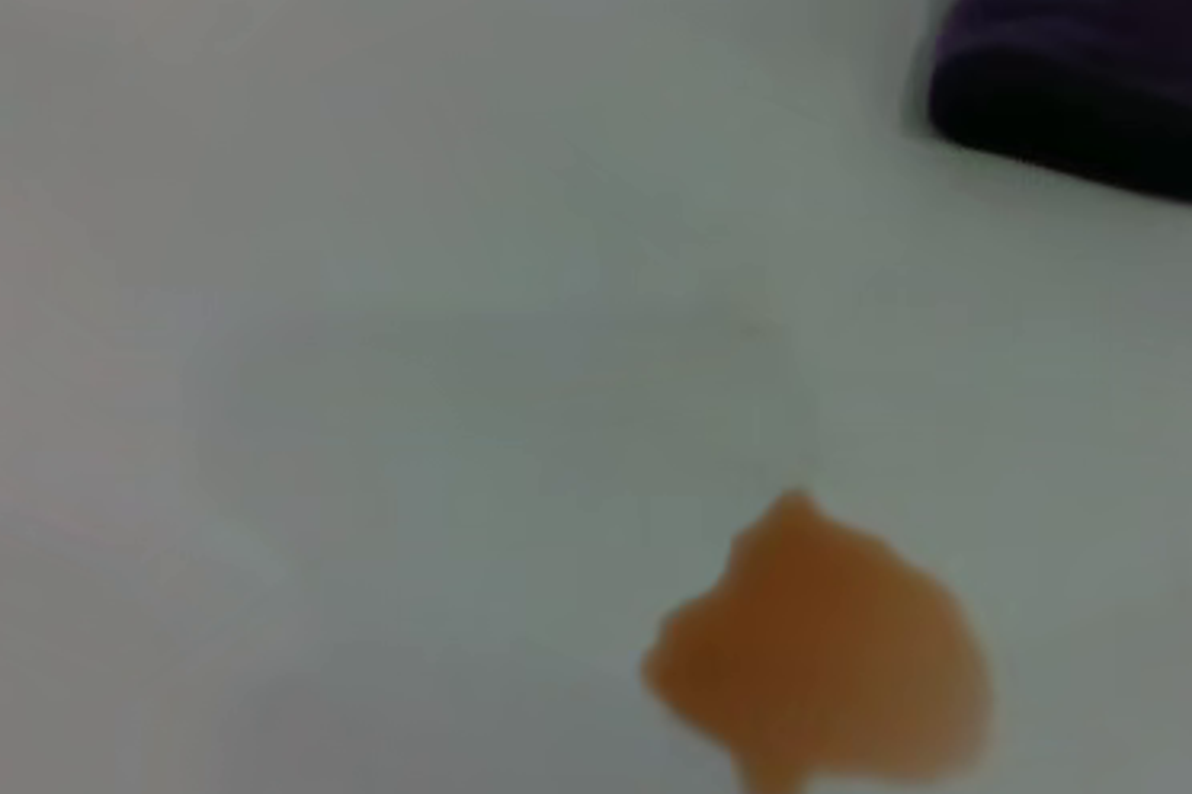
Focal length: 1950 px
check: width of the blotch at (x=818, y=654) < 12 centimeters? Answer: Yes.
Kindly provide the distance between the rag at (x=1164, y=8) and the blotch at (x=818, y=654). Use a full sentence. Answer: The vector from the rag at (x=1164, y=8) to the blotch at (x=818, y=654) has a length of 16 centimeters.
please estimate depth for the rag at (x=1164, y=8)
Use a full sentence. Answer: Measured from the camera, the rag at (x=1164, y=8) is 39 centimeters away.
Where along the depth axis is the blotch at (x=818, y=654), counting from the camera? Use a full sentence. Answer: From the viewpoint of this photo, the blotch at (x=818, y=654) is 31 centimeters away.
